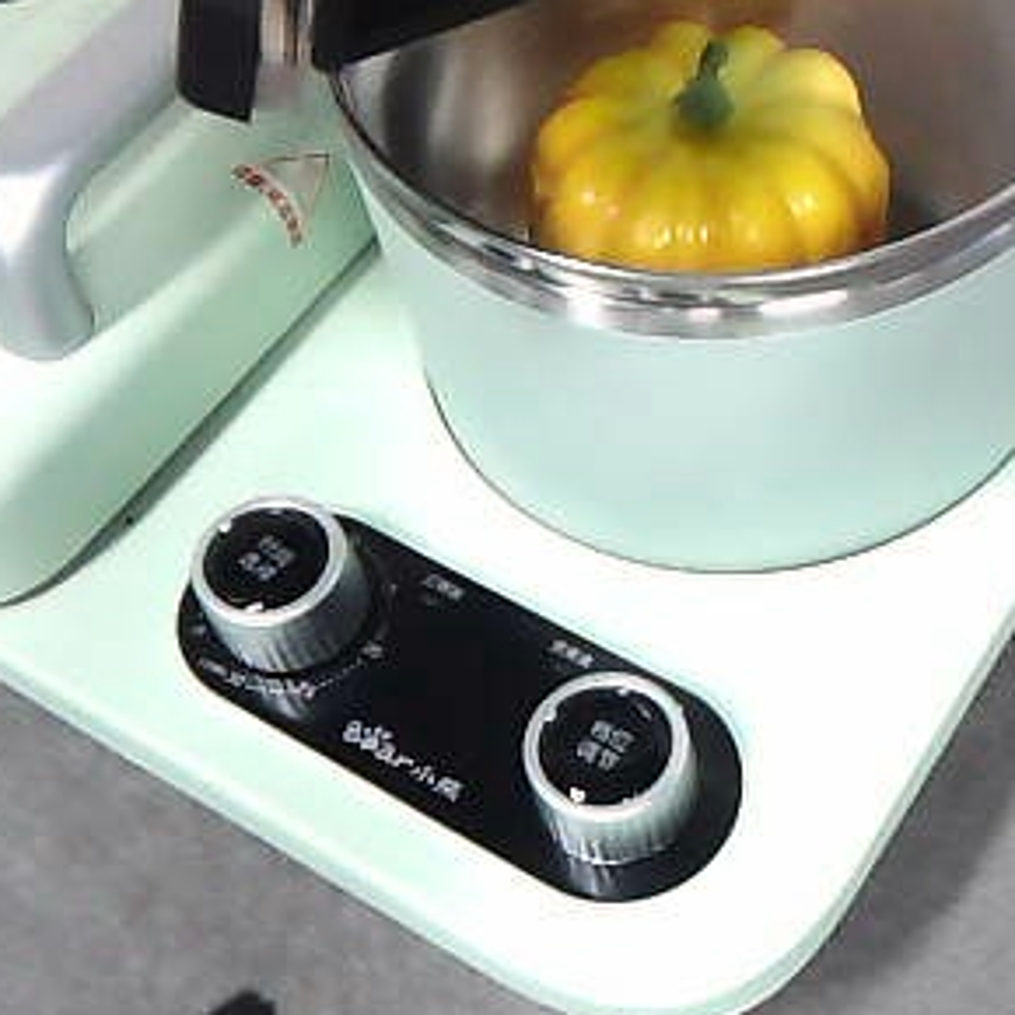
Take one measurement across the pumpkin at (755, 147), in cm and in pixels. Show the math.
True size ≈ 7.5 cm
Edge pixels: (537, 147), (876, 147)
Apparent size = 876 - 537 = 339 px
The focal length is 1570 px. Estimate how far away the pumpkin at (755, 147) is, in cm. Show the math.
Distance = focal length · true size / apparent size = 1570 · 7.5 / 339 = 34.7 cm
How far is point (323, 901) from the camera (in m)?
0.374
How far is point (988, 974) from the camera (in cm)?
35.5
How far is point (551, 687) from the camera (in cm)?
33.3
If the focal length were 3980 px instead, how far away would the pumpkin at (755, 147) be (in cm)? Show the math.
Distance = focal length · true size / apparent size = 3980 · 7.5 / 339 = 88.1 cm
